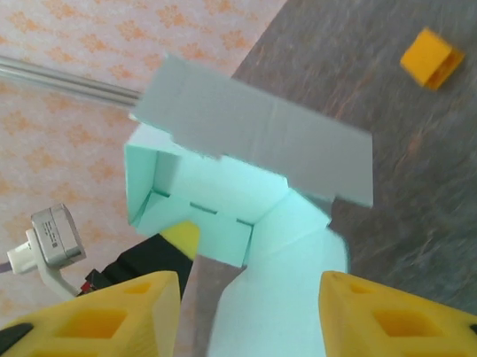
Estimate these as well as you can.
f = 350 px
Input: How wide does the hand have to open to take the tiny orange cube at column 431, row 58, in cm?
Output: 4.2 cm, roughly.
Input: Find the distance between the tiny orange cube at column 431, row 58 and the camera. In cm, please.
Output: 26.6 cm or so.
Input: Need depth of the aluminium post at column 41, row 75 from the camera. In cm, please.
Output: Its depth is about 77.0 cm.
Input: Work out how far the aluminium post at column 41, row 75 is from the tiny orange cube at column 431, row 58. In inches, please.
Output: Straight line: 31.3 in.
